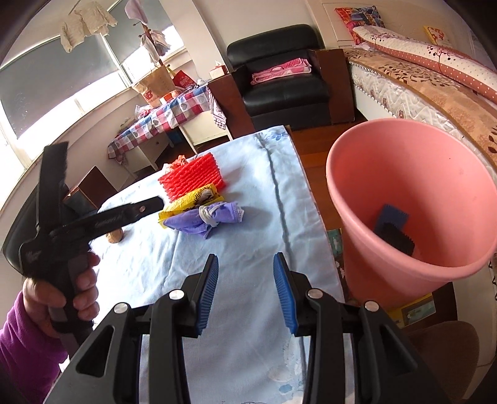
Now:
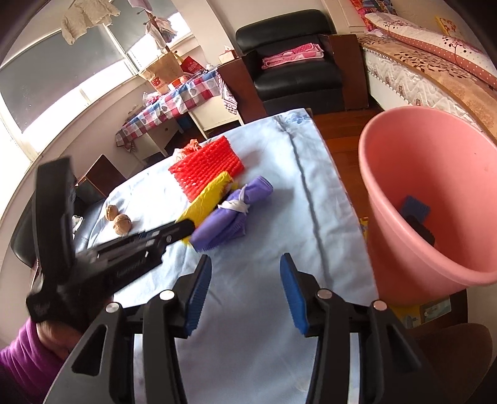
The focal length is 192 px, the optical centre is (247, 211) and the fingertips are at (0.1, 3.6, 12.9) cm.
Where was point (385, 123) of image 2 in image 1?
[357, 135]
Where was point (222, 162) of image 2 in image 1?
[207, 177]
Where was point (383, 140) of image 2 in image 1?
[354, 152]
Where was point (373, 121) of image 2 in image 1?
[345, 133]
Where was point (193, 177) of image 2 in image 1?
[179, 189]
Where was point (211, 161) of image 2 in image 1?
[197, 175]
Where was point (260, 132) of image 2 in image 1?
[242, 149]
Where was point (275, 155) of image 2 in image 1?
[254, 170]
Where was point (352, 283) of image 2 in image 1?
[316, 281]
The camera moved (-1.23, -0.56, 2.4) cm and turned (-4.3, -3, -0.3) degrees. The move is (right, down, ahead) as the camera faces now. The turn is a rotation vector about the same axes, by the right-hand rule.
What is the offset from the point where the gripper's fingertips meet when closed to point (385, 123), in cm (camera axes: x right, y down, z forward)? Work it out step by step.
Same point in image 1: (357, 135)
Lens distortion: too large to triangulate
Estimated depth ≈ 16.2 cm
Right of the camera ≈ 16.1 cm
Down from the camera ≈ -10.2 cm
From the fingertips = (right, down, depth) - fingertips = (16.1, -10.2, 16.2) - (0.1, 3.6, 12.9) = (16.0, -13.8, 3.3) cm
Would the fingertips close on that exact spot? no
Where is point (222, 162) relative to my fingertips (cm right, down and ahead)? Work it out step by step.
Same point in image 1: (207, 177)
Lens distortion: small
With the camera's turn undone = (207, 177) rotated by (4.3, 3, 0.3) degrees = (217, 162)
Parallax in x = 217 - 222 = -5 px, too small to triangulate
Estimated depth ≈ 24.3 cm
Right of the camera = (x - centre x) × depth / focal length = (222 - 247) × 24.3 / 192 = -3.2 cm
Down from the camera = (y - centre y) × depth / focal length = (162 - 211) × 24.3 / 192 = -6.2 cm
From the fingertips = (right, down, depth) - fingertips = (-3.2, -6.2, 24.3) - (0.1, 3.6, 12.9) = (-3.3, -9.8, 11.4) cm
Would the fingertips close on that exact spot? no
